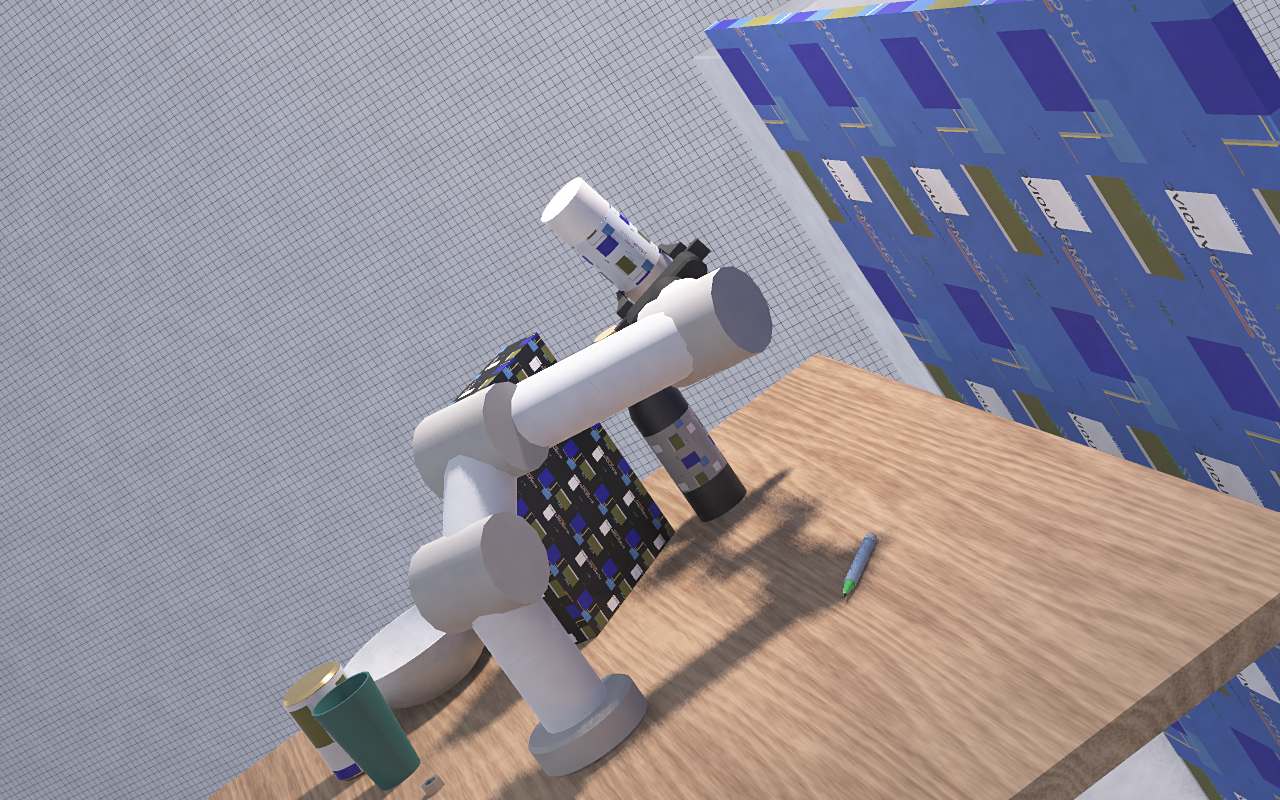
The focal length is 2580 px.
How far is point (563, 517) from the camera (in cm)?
269.9
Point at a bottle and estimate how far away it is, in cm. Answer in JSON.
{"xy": [686, 451], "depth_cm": 276.4}
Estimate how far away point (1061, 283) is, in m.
2.447
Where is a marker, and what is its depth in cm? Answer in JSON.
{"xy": [859, 562], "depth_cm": 237.0}
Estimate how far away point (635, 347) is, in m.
2.414
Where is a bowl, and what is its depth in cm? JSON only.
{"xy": [423, 669], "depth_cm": 276.6}
